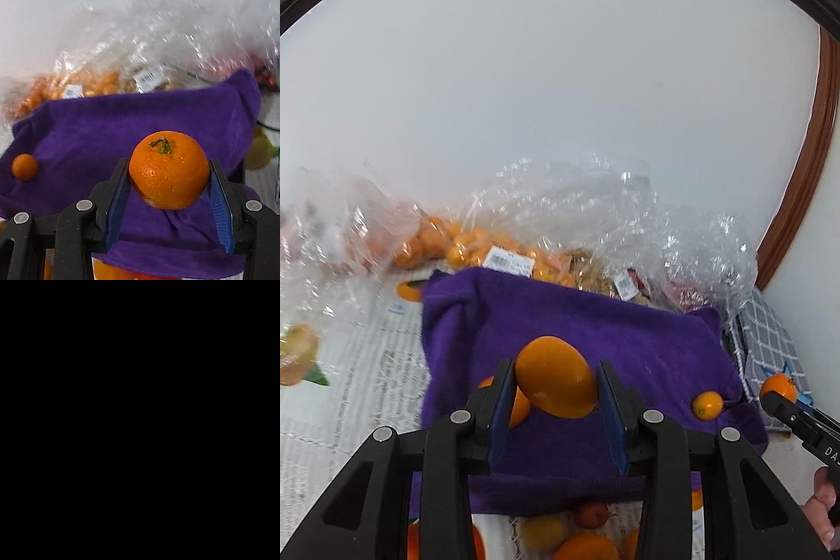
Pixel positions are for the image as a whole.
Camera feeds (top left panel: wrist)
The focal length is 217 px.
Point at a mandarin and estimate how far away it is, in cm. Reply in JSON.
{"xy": [169, 176], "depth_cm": 9.9}
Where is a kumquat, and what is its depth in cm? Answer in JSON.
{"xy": [24, 167], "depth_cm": 24.1}
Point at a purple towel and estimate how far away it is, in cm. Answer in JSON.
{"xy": [95, 124], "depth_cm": 32.5}
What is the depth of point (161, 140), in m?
0.108
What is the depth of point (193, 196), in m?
0.104
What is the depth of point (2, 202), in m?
0.183
